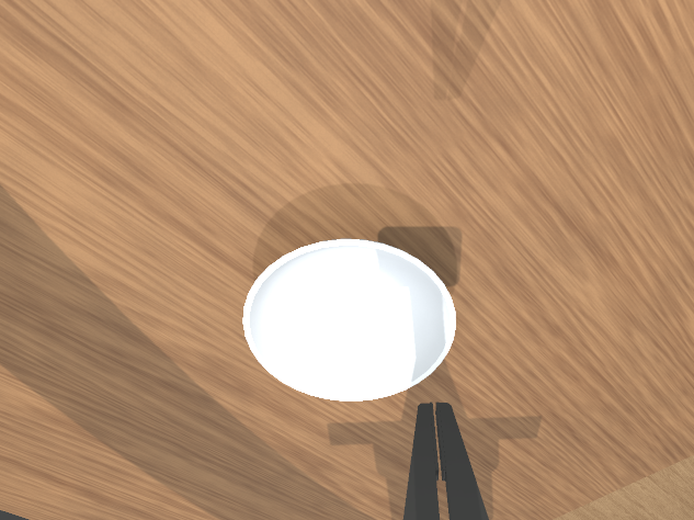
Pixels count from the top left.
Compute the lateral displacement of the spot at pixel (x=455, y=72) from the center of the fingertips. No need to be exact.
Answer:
Right: 13mm
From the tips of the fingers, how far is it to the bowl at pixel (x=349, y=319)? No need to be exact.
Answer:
108mm
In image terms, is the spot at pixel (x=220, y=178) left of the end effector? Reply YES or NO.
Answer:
YES
